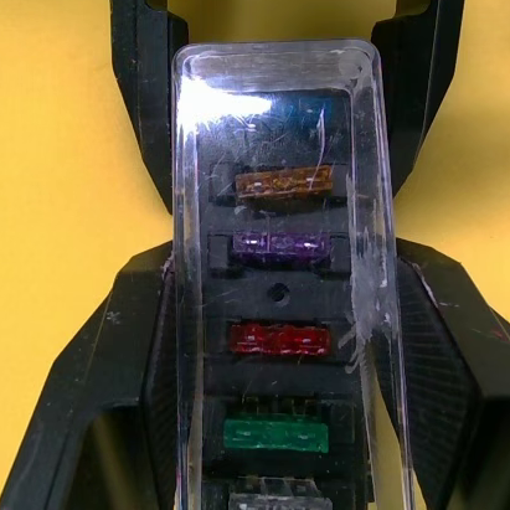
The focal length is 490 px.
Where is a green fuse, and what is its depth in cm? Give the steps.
Location: (250, 432)
Endpoints: (223, 430), (327, 434)
Apparent size = √((327 - 223)² + (434 - 430)²) = 104 px
Physical size ≈ 1.7 cm
Distance = focal length · physical size / apparent size = 490 · 1.7 / 104 = 8.0 cm
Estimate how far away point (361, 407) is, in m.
0.082
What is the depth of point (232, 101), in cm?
9.1
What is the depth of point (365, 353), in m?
0.083
